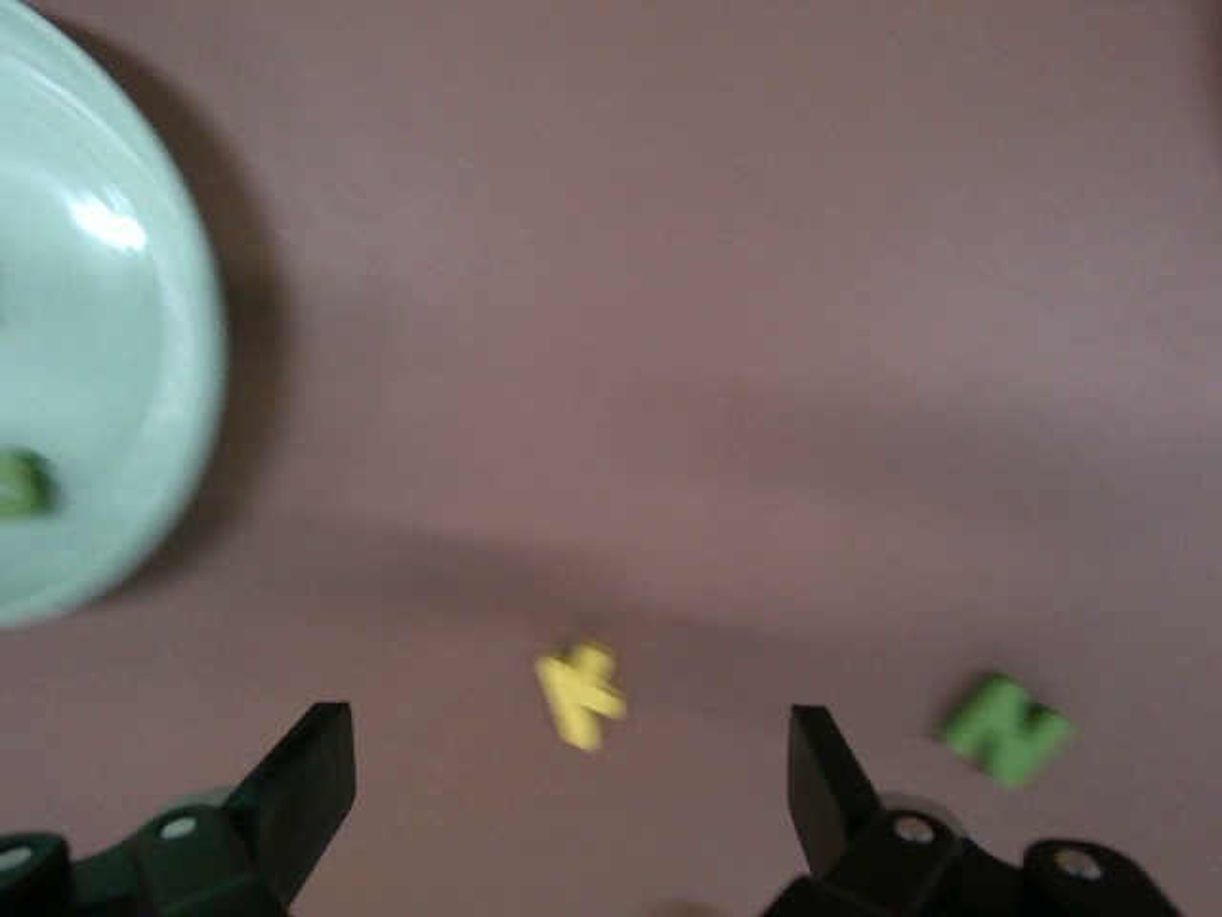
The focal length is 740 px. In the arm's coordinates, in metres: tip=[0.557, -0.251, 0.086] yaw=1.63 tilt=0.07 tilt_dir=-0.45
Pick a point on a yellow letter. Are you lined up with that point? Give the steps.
Yellow letter: at (581, 690)
Going straight down, the gripper lands at: (597, 606)
Gap right in the image ≈ -0.006 m
Gap up in the image ≈ -0.027 m
Image right, in the arm's axes = (cos(yaw), sin(yaw)) = (cos(1.63), sin(1.63)) = (-0.059, 0.998)
Image up, in the arm's axes = (-sin(yaw), cos(yaw)) = (-0.998, -0.059)
Move = gap right × image right + gap up × image up = -0.006 × (-0.059, 0.998) + (-0.027) × (-0.998, -0.059) = (0.027, -0.004) m
New position = tip + move = (0.557, -0.251) + (0.027, -0.004) = (0.584, -0.255) m
Length of the move = √(0.027² + (-0.004)²) = 0.027 m
Lined up (within 0.02 m)? 0.027 ≥ 0.02, so no
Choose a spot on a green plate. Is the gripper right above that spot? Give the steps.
Green plate: at (94, 287)
Going straight down, the gripper lands at: (597, 606)
Gap right in the image ≈ -0.159 m
Gap up in the image ≈ 0.111 m
Image right, in the arm's axes = (cos(yaw), sin(yaw)) = (cos(1.63), sin(1.63)) = (-0.059, 0.998)
Image up, in the arm's axes = (-sin(yaw), cos(yaw)) = (-0.998, -0.059)
Move = gap right × image right + gap up × image up = -0.159 × (-0.059, 0.998) + 0.111 × (-0.998, -0.059) = (-0.101, -0.165) m
New position = tip + move = (0.557, -0.251) + (-0.101, -0.165) = (0.456, -0.416) m
Length of the move = √((-0.101)² + (-0.165)²) = 0.193 m
Lined up (within 0.02 m)? 0.193 ≥ 0.02, so no
